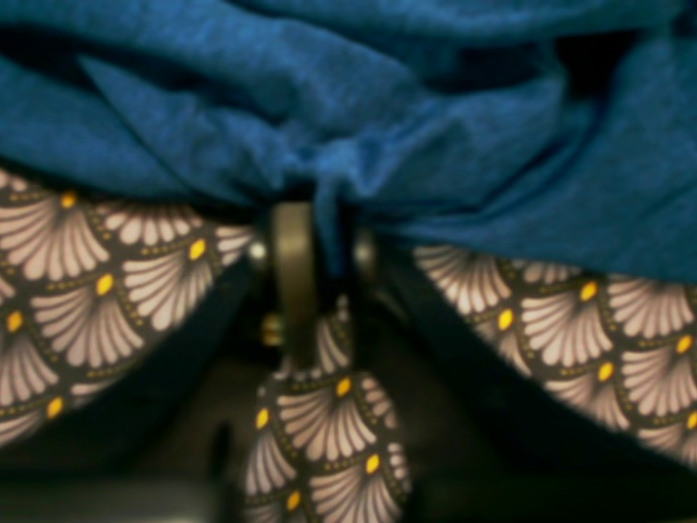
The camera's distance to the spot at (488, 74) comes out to 103 millimetres.
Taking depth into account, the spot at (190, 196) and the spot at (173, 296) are 31 millimetres apart.
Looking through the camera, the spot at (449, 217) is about 107 millimetres away.
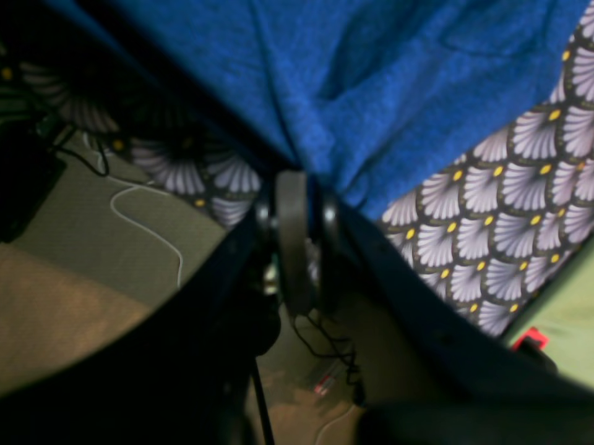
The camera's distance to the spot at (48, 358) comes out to 913 millimetres.
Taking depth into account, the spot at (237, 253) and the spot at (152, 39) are 78 millimetres apart.
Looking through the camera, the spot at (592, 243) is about 213 millimetres away.
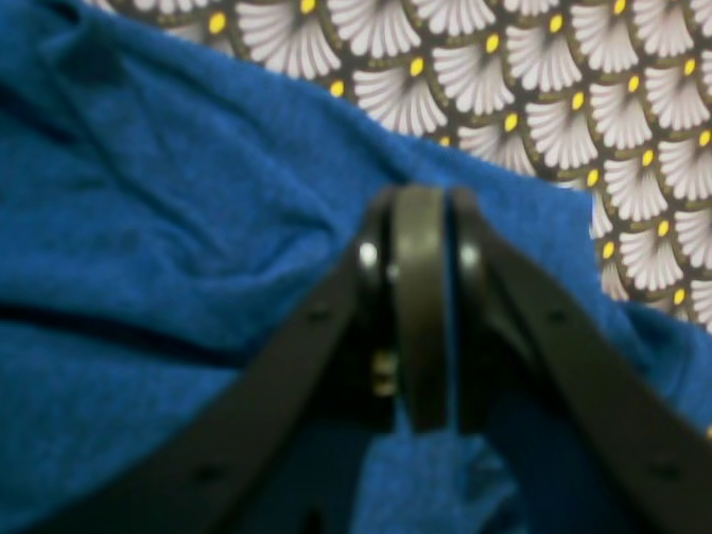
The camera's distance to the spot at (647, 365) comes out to 193 millimetres.
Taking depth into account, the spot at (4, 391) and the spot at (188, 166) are 70 millimetres apart.
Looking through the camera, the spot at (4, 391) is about 142 millimetres away.
